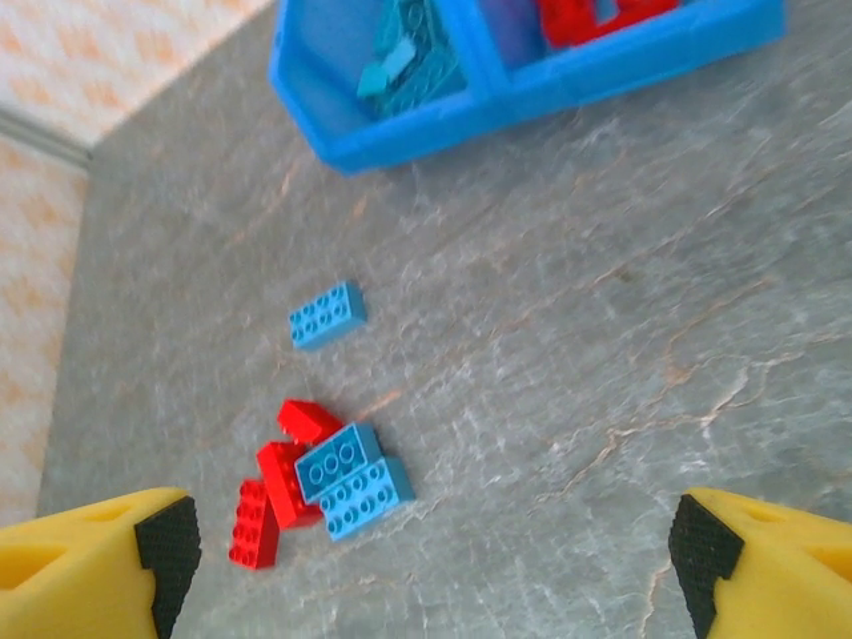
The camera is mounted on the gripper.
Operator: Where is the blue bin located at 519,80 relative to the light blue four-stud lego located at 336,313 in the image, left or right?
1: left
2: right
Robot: 2: right
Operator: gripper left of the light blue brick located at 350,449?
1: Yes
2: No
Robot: 2: No
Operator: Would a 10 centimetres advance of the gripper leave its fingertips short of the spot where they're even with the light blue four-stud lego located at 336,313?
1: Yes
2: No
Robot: 1: Yes
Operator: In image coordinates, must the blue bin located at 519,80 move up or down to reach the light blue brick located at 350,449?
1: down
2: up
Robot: 1: down
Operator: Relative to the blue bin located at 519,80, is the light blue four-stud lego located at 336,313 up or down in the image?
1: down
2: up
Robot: 1: down
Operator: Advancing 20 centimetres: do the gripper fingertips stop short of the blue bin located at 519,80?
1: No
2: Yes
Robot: 2: Yes
